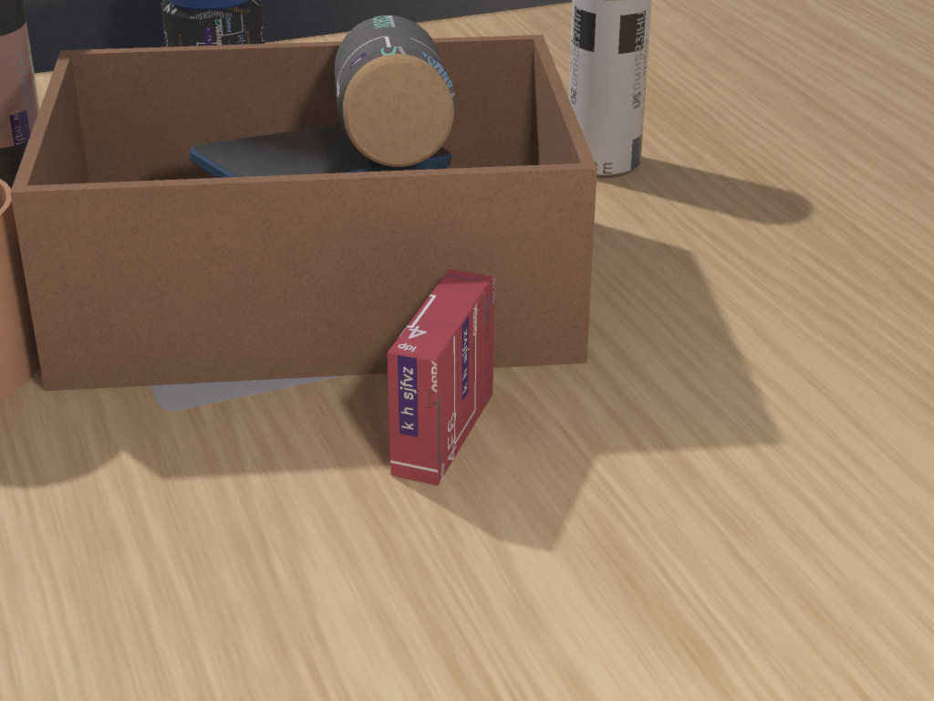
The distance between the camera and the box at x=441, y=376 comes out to 73.0 cm.
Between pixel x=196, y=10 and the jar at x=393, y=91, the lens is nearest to the jar at x=393, y=91.
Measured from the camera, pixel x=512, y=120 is 98.3 cm away.
